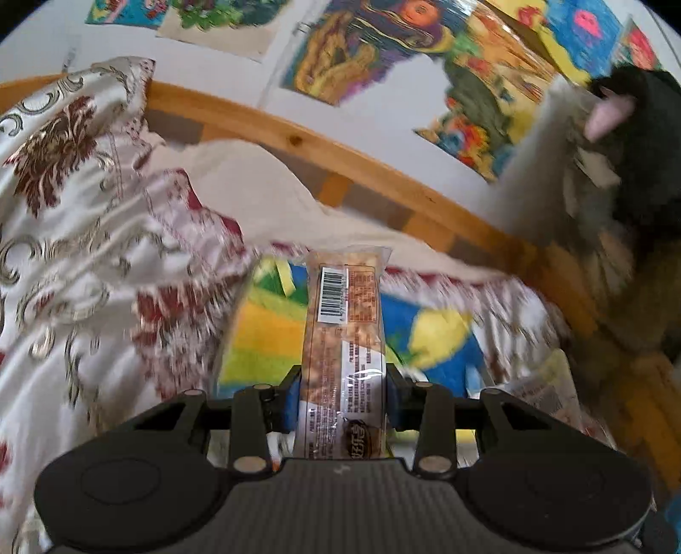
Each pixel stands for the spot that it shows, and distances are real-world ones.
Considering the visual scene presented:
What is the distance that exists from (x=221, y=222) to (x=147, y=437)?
1.300 feet

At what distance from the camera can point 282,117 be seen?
0.55 meters

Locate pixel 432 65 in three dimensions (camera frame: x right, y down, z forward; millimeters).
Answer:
(182, -470, 501)

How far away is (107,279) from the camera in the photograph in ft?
0.80

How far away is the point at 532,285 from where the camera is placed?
0.69 metres

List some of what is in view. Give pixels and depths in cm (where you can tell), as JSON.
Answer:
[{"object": "long clear-wrapped snack bar", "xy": [345, 341]}, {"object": "wooden bed rail", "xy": [298, 137], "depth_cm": 52.2}, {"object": "floral bedspread", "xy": [85, 239], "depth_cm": 26.5}]

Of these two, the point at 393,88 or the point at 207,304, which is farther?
the point at 393,88

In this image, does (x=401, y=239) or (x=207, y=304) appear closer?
(x=207, y=304)

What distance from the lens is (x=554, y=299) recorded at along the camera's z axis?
0.61 meters

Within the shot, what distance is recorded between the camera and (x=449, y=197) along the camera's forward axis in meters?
0.62

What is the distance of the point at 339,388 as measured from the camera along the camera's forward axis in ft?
0.42

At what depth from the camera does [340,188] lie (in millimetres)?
585

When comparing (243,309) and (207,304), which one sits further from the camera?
(243,309)

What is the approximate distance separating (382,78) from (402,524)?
67.1 cm

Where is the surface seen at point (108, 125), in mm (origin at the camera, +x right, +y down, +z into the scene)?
(-339, -246, 310)

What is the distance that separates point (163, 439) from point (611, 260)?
2.235ft

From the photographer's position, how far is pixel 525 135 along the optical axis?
58.3 cm

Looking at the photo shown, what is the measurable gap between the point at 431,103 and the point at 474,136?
125mm
